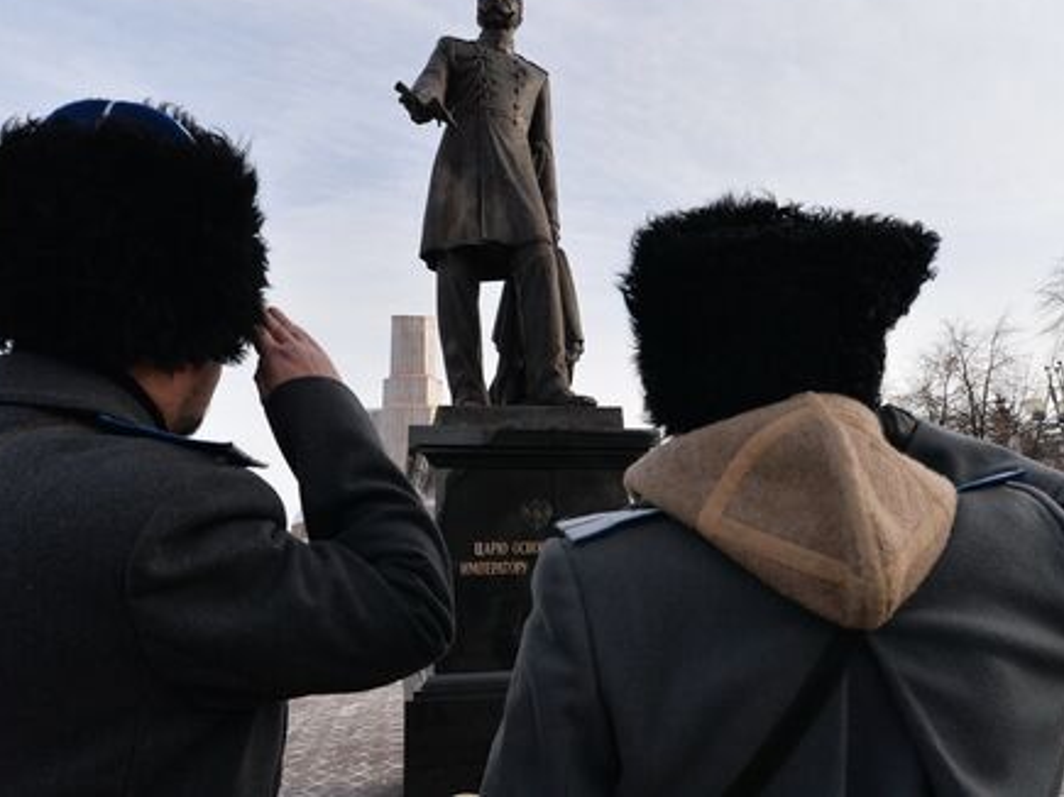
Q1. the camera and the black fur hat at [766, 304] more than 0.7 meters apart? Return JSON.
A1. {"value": true}

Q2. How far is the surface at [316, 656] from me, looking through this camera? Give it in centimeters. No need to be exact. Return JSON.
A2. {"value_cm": 116}

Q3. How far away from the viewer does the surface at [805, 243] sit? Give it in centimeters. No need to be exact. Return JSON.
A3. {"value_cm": 123}

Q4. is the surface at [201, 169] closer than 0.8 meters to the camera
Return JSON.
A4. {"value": false}

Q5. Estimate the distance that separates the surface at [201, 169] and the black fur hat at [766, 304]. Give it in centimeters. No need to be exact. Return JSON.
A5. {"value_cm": 58}

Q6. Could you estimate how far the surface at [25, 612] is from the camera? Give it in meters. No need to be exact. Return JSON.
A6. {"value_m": 1.13}

